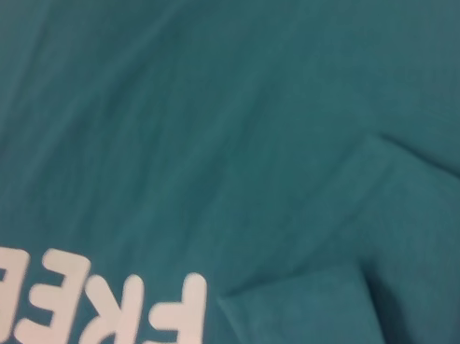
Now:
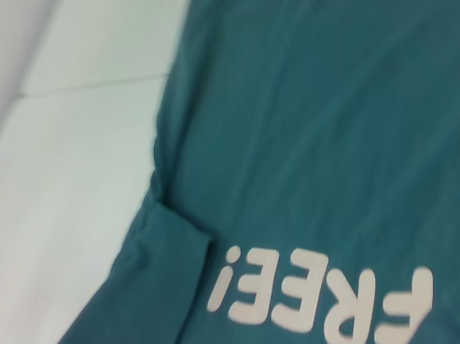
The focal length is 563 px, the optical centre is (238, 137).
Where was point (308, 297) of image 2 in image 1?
[61, 310]
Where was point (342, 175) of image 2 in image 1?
[112, 162]
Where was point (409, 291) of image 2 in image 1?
[179, 302]
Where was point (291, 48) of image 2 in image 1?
out of view
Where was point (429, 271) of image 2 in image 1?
[203, 279]
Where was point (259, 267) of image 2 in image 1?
[2, 271]
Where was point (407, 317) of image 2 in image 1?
[175, 332]
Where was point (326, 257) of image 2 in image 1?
[86, 261]
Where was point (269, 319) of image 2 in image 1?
[11, 337]
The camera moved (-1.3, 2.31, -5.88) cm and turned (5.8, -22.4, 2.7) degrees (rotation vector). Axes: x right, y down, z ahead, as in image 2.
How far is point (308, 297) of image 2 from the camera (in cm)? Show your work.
Match in image 1: (61, 310)
Lens distortion: small
Corrected for the turn = (61, 310) rotated by (-5.8, 22.4, -2.7) degrees = (294, 370)
Shift in y = 370 - 297 = 73 px
Pixels from centre = 370 - 137 = 233 px
Depth = (focal length × move down - pixels from centre × move ahead) / shift = (563 × 2.31 - 233 × (-5.88)) / 73 = (1300.53 - (-1370.04)) / 73 = 2670.57 / 73 = 36.6 cm
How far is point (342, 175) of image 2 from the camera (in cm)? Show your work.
Match in image 1: (112, 162)
Lens distortion: small
Corrected for the turn = (112, 162) rotated by (-5.8, 22.4, -2.7) degrees = (338, 220)
Shift in y = 220 - 175 = 45 px
Pixels from centre = 220 - 137 = 83 px
Depth = (focal length × move down - pixels from centre × move ahead) / shift = (563 × 2.31 - 83 × (-5.88)) / 45 = (1300.53 - (-488.04)) / 45 = 1788.57 / 45 = 39.7 cm
